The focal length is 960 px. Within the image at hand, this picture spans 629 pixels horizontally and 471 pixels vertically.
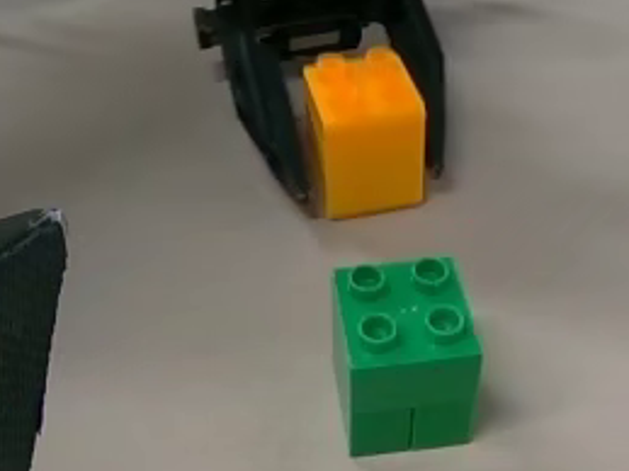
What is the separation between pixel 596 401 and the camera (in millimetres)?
262

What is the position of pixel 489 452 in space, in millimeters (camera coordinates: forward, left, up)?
(253, -45, -56)

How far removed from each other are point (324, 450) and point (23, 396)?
0.577 feet

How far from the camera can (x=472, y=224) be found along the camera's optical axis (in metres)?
0.312

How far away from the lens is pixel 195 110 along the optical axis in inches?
14.19

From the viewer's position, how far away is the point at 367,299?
23.4cm

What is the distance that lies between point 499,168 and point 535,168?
0.012m

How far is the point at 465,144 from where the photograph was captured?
34.1cm

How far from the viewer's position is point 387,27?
33.5 centimetres

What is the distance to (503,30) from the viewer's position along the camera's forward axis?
384mm

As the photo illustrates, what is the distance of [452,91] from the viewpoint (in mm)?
362

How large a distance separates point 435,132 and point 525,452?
11.0 centimetres

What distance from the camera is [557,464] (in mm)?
251

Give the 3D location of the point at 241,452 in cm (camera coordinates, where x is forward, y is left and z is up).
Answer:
(25.6, 2.0, -5.6)

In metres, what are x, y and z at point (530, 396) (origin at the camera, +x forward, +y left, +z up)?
(0.264, -0.058, -0.043)

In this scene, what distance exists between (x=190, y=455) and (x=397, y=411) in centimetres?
5.7
